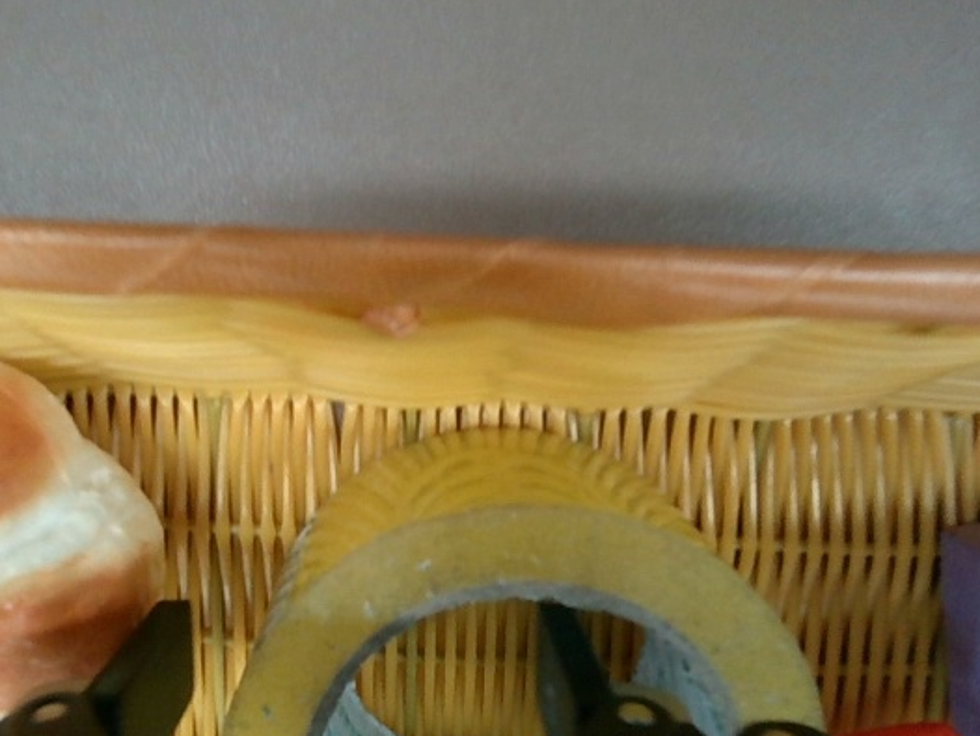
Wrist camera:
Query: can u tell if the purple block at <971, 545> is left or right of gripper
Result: Right.
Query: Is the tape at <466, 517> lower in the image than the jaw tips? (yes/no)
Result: No.
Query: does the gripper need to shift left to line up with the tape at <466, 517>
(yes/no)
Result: No.
